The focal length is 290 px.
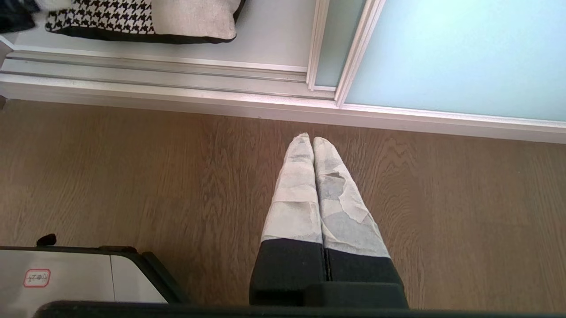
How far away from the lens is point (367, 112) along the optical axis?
2.159 feet

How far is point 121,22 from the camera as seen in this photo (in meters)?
0.601

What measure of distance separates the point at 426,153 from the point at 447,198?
117 mm

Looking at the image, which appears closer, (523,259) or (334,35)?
(334,35)

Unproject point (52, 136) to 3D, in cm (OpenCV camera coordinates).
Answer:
(-57.9, -5.7, 70.0)

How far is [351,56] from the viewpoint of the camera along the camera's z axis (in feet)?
1.648

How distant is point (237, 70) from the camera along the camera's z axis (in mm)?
687

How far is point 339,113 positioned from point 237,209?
32.9cm

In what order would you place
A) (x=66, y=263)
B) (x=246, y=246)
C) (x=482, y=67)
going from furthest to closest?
(x=246, y=246)
(x=482, y=67)
(x=66, y=263)

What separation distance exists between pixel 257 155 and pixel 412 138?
38.9 centimetres

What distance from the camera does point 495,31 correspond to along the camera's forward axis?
410 mm

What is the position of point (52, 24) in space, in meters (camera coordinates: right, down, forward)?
(-0.496, -0.288, 0.600)

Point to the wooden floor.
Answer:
[132, 177]

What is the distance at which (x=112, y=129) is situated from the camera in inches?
27.91

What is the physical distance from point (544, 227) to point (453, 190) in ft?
0.732

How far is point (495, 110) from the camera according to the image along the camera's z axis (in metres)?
0.615

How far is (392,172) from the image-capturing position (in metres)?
0.687

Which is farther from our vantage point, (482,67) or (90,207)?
(90,207)
